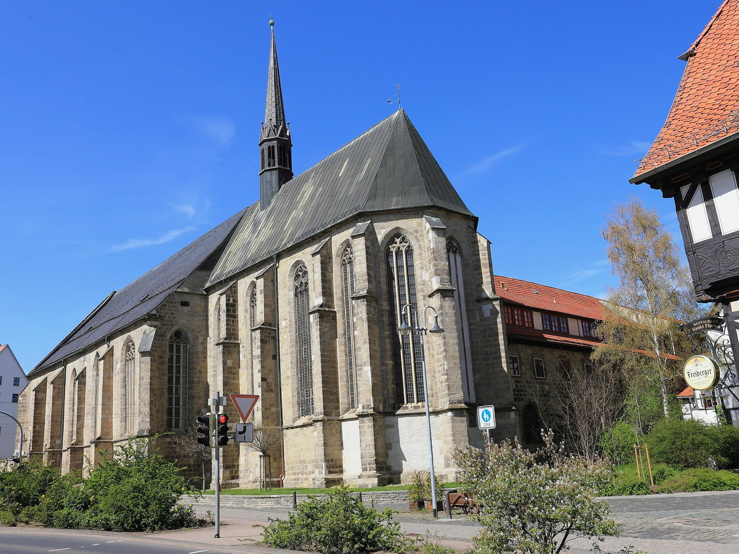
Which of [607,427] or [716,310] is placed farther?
[607,427]

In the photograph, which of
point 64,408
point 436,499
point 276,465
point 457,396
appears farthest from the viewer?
point 64,408

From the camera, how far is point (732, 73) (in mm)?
17812

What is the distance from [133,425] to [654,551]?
1316 inches

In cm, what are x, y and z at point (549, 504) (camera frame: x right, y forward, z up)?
(197, 709, -250)

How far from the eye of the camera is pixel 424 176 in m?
28.0

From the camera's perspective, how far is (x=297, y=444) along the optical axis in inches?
1109

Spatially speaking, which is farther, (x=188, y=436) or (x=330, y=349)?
(x=188, y=436)

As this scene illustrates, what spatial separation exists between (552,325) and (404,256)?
12.9m

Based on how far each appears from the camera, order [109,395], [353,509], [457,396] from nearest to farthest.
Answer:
[353,509] < [457,396] < [109,395]

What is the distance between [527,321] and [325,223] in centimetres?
1261

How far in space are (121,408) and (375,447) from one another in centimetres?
2082

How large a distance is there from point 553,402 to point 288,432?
12862 mm

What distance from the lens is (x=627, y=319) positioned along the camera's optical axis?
2820 centimetres

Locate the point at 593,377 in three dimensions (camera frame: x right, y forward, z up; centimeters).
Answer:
(1122, 3222, -503)

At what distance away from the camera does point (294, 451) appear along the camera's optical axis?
92.6 feet

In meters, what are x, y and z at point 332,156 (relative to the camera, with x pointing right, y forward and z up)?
(-2.00, 35.25, 6.62)

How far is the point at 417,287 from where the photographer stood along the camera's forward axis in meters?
26.1

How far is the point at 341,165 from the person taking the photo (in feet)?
108

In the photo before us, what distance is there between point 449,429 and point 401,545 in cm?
1345

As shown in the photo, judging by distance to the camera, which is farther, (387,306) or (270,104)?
(270,104)

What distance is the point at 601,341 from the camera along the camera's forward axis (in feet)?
125

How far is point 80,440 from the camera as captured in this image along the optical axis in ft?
143
